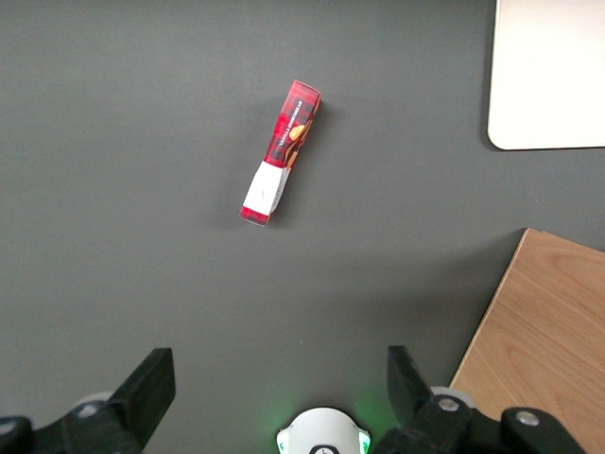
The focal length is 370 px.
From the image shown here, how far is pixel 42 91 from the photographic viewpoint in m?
0.615

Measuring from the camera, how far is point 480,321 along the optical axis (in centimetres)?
68.5

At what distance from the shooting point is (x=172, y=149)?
0.630 meters

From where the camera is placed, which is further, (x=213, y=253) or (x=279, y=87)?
(x=213, y=253)

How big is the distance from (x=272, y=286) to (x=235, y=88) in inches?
13.81

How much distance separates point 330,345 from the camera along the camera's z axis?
706 millimetres

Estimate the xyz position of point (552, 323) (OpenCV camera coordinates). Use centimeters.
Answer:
(34.9, 13.0, 51.4)

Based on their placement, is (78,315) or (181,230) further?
(78,315)

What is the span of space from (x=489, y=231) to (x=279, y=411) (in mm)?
536

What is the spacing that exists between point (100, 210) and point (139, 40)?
29.8 centimetres

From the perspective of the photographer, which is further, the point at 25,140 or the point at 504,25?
the point at 25,140

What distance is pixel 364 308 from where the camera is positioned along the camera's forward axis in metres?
0.687

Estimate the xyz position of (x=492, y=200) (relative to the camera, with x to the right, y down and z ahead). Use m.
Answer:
(0.325, -0.055, 0.634)

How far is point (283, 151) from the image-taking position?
523mm

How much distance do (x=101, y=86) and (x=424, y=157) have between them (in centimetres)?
55.7

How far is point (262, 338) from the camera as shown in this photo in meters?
0.707

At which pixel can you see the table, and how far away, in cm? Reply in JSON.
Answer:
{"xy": [124, 189], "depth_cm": 64.9}

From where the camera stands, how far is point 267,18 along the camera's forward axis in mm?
580
